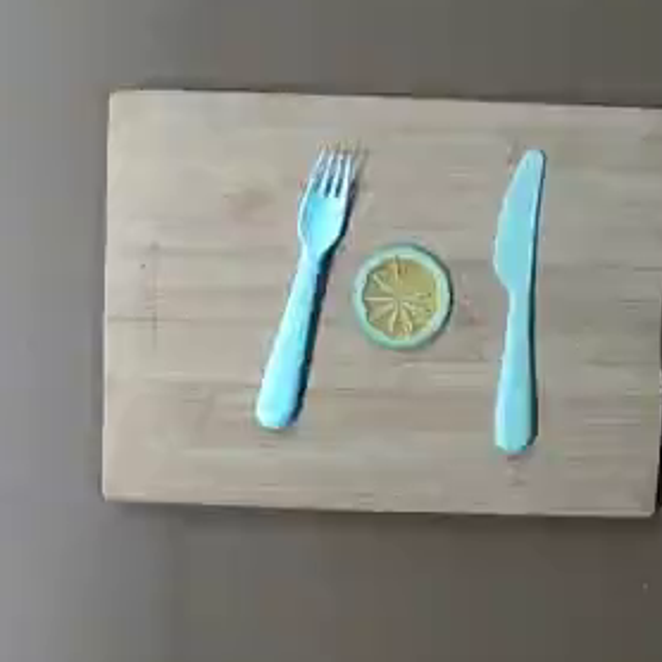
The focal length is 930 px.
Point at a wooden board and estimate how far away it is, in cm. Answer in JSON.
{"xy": [186, 413], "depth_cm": 55.3}
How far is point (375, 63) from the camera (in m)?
0.540
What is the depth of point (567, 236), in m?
0.540
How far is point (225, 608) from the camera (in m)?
0.575
